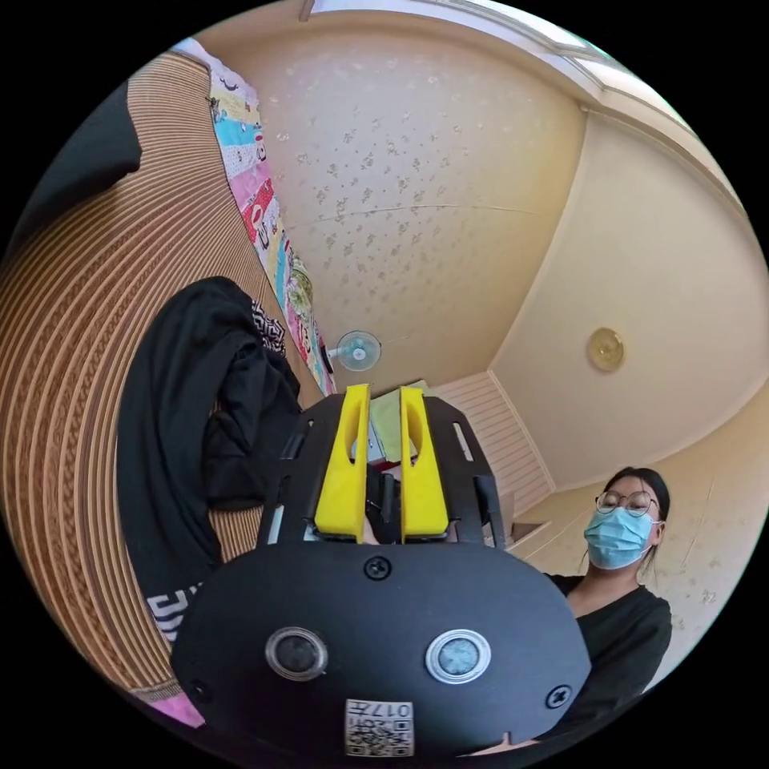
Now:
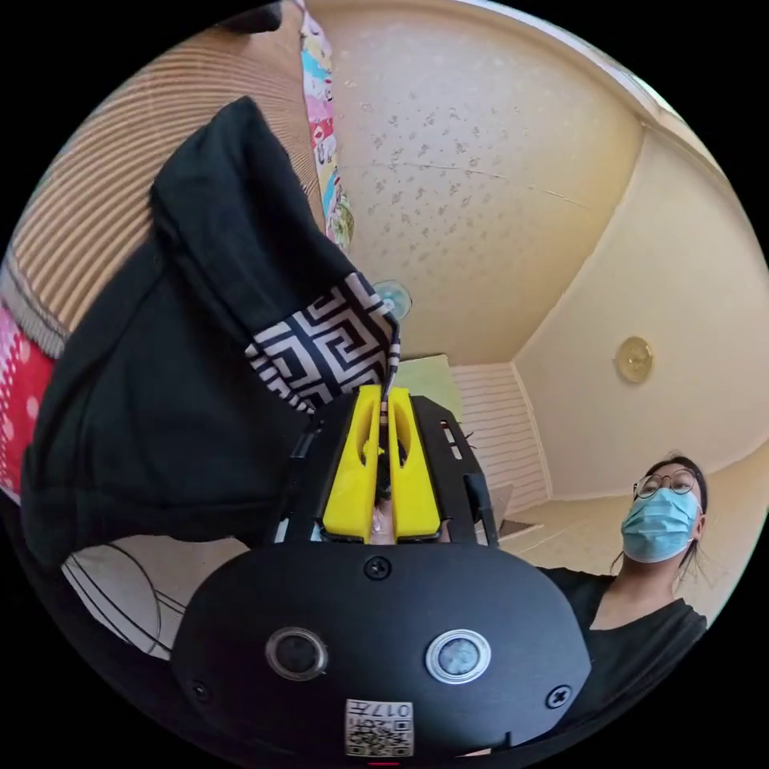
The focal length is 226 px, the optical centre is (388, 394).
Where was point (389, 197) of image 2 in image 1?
[341, 250]
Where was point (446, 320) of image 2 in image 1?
[418, 349]
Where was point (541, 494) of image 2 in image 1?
[543, 490]
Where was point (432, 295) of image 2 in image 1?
[400, 330]
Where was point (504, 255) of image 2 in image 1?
[462, 279]
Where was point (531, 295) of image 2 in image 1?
[495, 307]
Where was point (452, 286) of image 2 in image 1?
[417, 318]
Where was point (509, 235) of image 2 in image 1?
[464, 259]
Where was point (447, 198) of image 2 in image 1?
[397, 238]
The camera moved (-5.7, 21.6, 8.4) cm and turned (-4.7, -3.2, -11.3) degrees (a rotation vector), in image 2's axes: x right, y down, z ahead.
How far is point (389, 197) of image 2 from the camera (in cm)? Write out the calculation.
In image 1: (341, 250)
Lens distortion: too large to triangulate
Depth by eye ≈ 126.2 cm
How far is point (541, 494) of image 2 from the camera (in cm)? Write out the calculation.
In image 1: (543, 490)
Lens distortion: too large to triangulate
Depth by eye ≈ 281.1 cm
